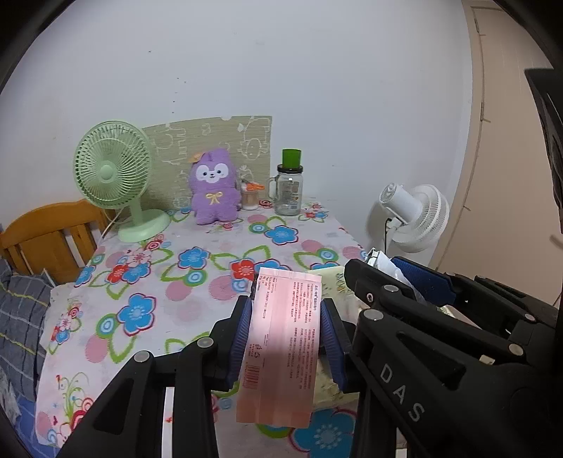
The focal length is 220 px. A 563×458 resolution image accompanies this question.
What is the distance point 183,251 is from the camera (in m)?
0.462

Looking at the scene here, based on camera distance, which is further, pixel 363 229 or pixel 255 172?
pixel 363 229

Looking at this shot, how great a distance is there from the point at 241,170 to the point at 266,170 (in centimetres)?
8.1

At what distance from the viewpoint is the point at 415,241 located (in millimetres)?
676

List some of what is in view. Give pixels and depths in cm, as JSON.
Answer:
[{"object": "flat pink packet", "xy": [283, 338], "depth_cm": 10.5}]

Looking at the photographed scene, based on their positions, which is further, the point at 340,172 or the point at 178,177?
the point at 340,172

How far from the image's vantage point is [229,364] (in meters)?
0.068

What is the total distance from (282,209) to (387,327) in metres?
0.571

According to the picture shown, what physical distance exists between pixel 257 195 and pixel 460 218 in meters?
1.103

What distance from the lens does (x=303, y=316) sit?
0.113 m

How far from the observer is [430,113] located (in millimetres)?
672

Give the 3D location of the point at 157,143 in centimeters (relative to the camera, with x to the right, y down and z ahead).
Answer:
(-38.6, -31.2, 52.6)

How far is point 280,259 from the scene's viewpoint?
0.456m

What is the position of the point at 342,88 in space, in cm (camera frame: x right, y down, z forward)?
(19.6, -53.1, 57.1)

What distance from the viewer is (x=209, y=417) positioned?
0.147ft

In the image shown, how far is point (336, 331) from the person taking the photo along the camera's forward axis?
8.3 centimetres

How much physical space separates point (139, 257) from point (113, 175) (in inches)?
7.97

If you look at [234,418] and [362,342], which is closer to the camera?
[362,342]
